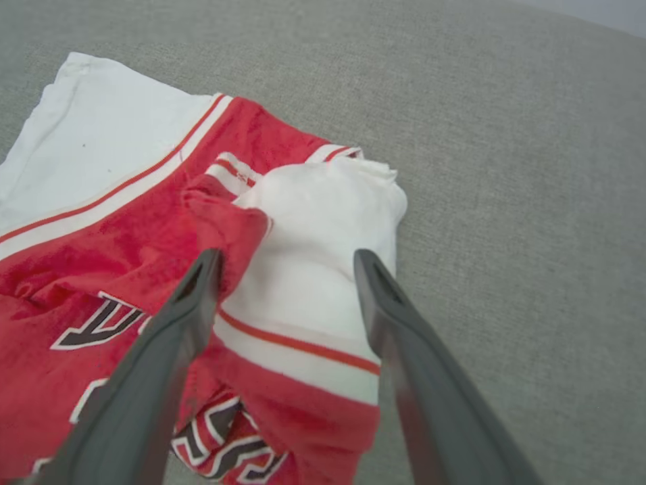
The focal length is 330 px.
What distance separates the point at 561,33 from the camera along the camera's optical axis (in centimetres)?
28.0

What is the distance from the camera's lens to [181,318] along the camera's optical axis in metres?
0.076

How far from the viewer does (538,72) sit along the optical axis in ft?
0.821

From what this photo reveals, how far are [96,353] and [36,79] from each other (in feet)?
0.692

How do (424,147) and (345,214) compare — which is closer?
(345,214)

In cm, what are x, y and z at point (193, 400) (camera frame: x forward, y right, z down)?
(12.6, -5.1, 6.3)

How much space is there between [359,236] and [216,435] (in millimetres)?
100

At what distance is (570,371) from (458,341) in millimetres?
56

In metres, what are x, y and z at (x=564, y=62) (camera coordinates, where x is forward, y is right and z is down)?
(0.260, 0.180, -0.135)

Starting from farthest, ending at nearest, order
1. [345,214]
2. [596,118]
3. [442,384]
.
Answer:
[596,118] > [345,214] > [442,384]

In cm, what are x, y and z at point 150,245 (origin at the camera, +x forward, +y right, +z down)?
(16.4, -9.1, 0.2)

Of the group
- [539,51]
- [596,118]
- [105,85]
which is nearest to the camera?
[105,85]

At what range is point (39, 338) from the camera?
0.430ft

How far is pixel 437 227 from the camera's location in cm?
18.8

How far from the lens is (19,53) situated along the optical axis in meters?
0.215

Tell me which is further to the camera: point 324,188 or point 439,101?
point 439,101

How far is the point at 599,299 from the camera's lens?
0.605 feet

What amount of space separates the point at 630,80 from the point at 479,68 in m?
0.123

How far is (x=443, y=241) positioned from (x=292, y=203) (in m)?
0.090

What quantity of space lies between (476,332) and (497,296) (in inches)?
0.90

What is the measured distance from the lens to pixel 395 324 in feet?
0.263

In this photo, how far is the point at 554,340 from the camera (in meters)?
0.174
